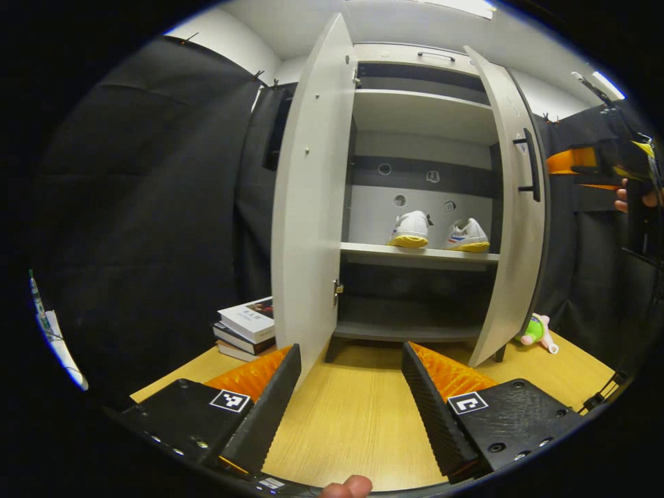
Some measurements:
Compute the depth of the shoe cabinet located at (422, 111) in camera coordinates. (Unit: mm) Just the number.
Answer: 451
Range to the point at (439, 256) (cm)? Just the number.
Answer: 40.1
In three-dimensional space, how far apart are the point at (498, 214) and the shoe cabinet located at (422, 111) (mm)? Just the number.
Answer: 422
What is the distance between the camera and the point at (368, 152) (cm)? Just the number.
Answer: 64.8
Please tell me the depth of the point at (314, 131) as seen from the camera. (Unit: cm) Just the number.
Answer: 24.2
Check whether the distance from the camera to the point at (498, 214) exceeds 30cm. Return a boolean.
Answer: True
